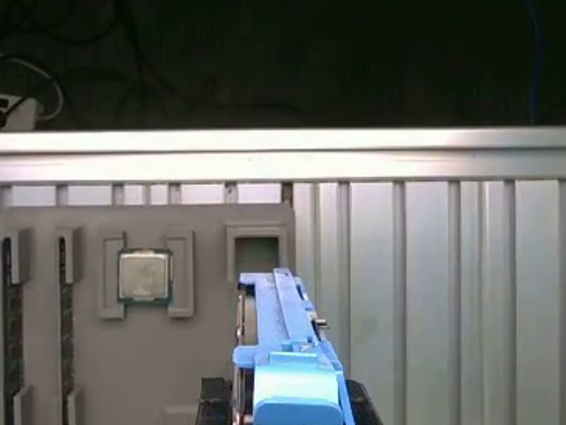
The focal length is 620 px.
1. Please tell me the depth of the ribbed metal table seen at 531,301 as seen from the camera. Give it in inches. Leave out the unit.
18.0
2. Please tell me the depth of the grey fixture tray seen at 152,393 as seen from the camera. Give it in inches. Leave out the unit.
17.0
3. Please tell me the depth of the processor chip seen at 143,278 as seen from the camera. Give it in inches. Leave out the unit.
16.3
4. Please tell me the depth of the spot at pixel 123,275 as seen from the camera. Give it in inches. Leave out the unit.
16.3
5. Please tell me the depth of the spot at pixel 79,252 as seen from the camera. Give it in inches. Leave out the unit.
16.4
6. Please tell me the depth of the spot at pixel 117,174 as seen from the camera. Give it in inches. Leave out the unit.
16.8
